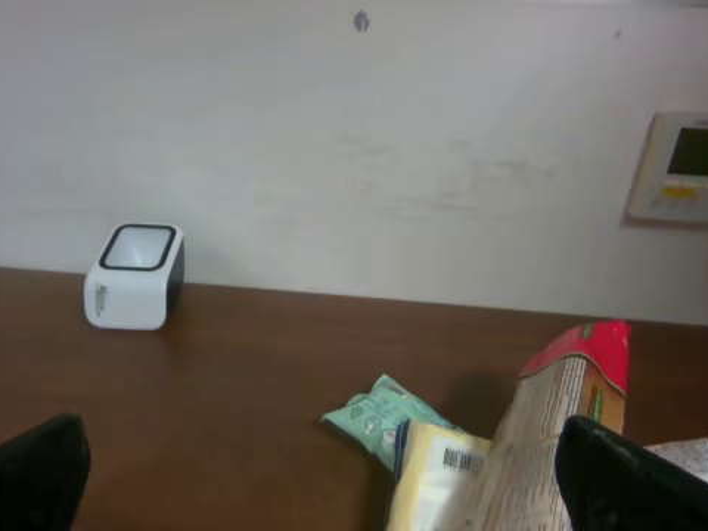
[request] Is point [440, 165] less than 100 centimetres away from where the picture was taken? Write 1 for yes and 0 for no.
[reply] 1
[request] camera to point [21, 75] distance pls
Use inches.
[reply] Depth: 21.7 inches.
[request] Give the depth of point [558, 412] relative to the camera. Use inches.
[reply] The camera is 11.2 inches from point [558, 412].
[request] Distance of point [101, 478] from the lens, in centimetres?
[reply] It's roughly 33.3 centimetres from the lens.
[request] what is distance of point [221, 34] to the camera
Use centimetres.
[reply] About 53.6 centimetres from the camera.
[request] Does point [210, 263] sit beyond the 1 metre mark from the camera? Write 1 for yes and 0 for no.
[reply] 0
